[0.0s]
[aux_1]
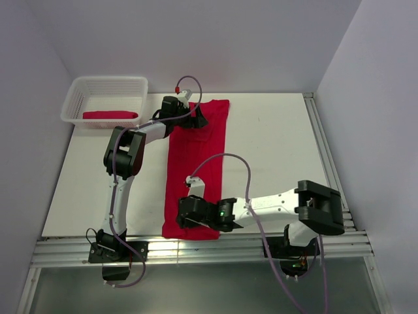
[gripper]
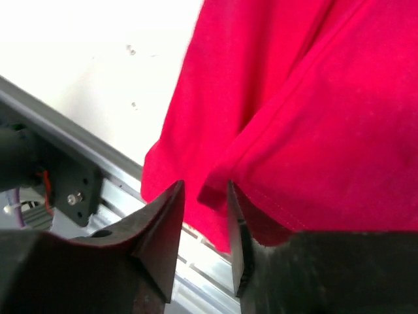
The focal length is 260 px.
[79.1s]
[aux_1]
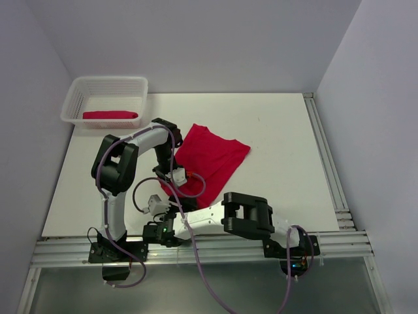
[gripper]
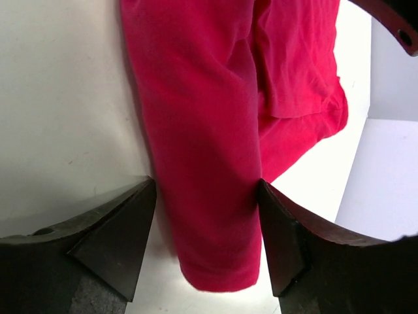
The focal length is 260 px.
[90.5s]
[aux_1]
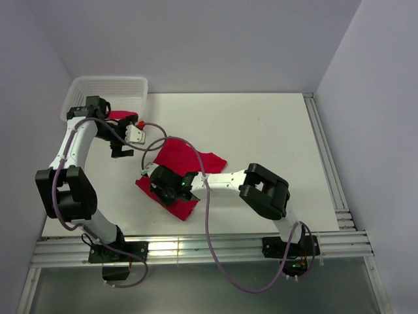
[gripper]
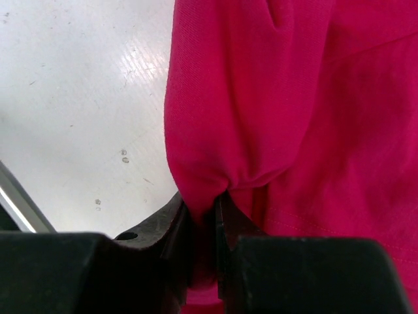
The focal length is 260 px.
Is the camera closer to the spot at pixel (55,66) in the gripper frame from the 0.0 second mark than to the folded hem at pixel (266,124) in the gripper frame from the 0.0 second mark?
no

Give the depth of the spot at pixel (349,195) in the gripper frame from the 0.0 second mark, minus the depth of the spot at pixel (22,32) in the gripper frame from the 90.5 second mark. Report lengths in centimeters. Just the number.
-2.2

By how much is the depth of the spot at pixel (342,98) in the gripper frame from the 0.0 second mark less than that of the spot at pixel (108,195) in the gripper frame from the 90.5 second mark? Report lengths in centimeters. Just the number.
4.5

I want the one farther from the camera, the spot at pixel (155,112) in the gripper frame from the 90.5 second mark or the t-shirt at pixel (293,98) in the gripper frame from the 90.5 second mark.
spot at pixel (155,112) in the gripper frame from the 90.5 second mark

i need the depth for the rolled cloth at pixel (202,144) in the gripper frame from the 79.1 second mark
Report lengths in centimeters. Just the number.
12.3

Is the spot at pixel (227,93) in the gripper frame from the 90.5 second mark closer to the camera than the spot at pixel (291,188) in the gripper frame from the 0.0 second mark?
yes

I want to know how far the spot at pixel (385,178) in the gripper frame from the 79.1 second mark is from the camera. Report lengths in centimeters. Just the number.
71.2

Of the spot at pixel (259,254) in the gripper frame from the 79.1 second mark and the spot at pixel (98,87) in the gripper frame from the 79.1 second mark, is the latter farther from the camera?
no

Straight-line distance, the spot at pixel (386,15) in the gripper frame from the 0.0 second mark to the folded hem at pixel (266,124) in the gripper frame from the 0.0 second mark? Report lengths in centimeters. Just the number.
7.4

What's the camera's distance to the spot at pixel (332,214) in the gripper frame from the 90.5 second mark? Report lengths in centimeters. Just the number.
14.5

